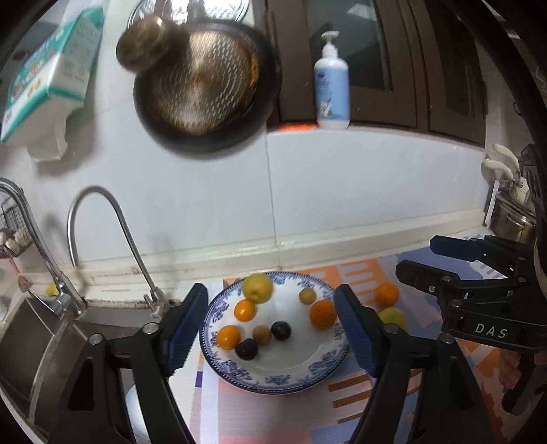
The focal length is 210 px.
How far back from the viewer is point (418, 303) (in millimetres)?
272

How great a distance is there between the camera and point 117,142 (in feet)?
0.858

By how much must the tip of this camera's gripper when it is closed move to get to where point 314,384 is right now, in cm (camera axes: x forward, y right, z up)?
(5.7, 4.9, -13.6)

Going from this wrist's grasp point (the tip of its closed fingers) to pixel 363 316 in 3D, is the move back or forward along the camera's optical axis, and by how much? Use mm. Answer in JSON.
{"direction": "back", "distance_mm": 47}

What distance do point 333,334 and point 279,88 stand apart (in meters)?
0.353

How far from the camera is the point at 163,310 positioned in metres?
0.305

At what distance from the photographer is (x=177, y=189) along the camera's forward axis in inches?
12.59

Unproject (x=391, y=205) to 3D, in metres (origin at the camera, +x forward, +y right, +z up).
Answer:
(0.381, 0.247, 0.054)

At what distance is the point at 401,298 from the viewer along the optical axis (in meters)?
0.289

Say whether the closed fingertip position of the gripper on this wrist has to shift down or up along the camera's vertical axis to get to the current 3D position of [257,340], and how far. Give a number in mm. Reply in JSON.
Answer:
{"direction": "down", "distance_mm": 106}

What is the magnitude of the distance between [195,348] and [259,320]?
0.106 meters

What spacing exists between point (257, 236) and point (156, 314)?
225 mm

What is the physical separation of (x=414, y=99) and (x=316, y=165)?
1.067 ft

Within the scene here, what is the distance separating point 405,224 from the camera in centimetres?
39.9

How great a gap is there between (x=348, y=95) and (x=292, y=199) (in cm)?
21.4

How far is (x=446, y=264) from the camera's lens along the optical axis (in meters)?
0.332

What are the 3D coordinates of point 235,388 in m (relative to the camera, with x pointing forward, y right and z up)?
(0.200, -0.044, -0.189)

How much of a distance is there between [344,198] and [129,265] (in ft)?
1.484

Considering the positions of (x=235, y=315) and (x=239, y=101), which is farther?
(x=235, y=315)

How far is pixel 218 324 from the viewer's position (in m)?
0.281

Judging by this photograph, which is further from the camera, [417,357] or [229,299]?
[229,299]

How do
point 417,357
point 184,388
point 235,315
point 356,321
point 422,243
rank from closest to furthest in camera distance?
point 417,357 → point 356,321 → point 184,388 → point 235,315 → point 422,243

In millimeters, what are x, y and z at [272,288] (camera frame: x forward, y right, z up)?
(321, 3, -87)

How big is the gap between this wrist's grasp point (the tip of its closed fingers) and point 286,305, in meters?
0.200

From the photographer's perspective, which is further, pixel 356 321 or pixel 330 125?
pixel 330 125

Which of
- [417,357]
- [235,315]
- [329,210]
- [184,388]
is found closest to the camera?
[417,357]

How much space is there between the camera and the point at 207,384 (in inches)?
8.02
